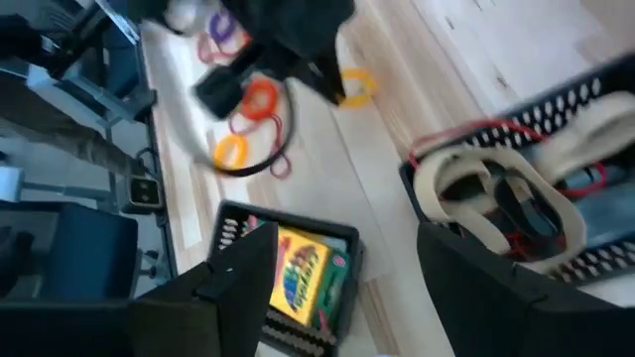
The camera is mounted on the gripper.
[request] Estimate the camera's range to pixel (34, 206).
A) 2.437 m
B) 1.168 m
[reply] B)
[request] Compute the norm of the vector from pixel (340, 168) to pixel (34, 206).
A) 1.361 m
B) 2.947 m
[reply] A)
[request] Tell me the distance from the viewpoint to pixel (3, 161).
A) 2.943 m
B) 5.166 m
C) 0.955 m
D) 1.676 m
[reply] A)
